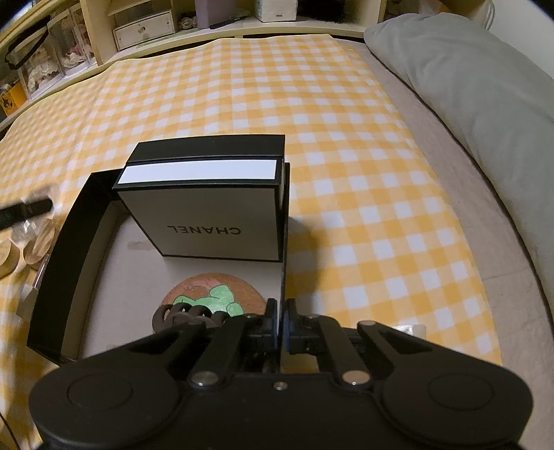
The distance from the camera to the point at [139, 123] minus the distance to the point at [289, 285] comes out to 11.2 cm.
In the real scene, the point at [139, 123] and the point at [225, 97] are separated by 14.3 cm, point to point.
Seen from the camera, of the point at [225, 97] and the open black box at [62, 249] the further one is the point at [225, 97].
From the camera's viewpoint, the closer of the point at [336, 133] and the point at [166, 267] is the point at [166, 267].
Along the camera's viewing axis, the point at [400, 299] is 20.5 cm out.
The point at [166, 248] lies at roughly 21.2 cm from the camera.
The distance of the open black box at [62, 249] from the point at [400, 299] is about 30.3 cm.
